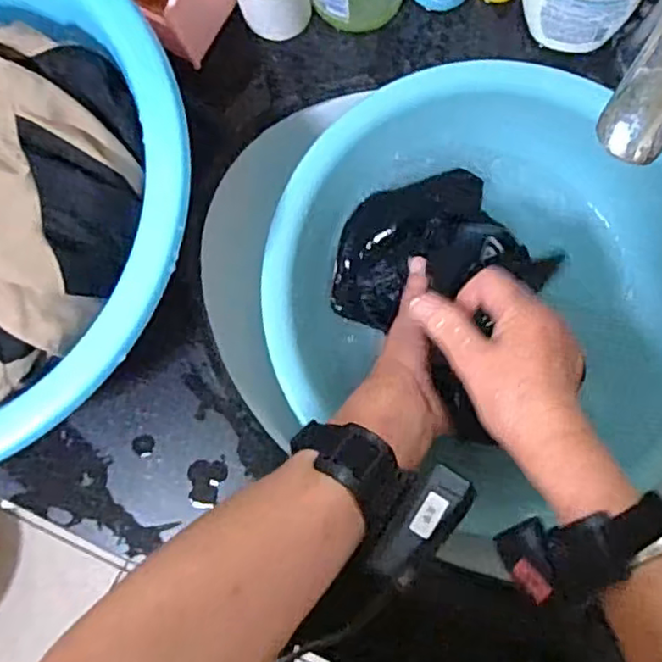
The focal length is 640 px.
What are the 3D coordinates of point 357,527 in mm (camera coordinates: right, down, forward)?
(17, 105, 354)

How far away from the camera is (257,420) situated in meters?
0.47

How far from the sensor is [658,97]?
1.113ft

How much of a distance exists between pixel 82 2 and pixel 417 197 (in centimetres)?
27.0

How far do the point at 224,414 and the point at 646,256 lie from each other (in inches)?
14.22

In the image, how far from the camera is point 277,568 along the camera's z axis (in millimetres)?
313

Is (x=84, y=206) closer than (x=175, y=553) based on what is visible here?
No

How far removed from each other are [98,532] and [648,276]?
45.8 centimetres

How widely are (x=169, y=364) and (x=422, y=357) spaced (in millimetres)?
181

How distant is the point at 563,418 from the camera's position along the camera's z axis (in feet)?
1.13

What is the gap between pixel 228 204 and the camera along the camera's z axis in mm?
504

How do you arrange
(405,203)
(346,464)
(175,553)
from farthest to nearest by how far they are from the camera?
(405,203)
(346,464)
(175,553)

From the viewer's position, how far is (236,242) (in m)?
0.51

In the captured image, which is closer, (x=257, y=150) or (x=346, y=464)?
(x=346, y=464)

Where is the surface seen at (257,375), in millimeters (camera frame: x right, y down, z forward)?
(-50, 31, 494)

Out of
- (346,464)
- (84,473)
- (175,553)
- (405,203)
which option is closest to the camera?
(175,553)

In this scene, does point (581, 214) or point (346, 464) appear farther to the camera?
point (581, 214)

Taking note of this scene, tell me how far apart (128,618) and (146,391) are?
21.9 cm

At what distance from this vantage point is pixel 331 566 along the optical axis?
34.5 cm

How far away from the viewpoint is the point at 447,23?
476mm

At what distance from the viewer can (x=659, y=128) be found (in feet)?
1.14

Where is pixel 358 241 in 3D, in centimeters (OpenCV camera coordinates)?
(2.7, -7.6, 54.3)

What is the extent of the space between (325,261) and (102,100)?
0.21 meters
